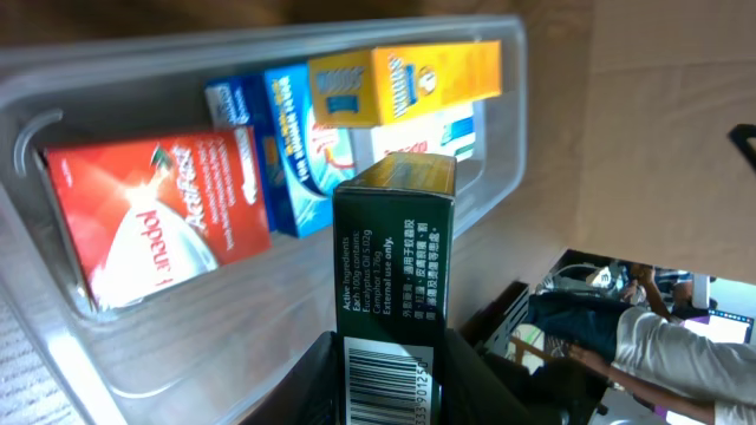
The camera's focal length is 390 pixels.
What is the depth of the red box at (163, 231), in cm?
18.2
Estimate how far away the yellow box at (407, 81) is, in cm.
20.6
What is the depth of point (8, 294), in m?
0.17
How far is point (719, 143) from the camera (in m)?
0.66
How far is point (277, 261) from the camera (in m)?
0.27
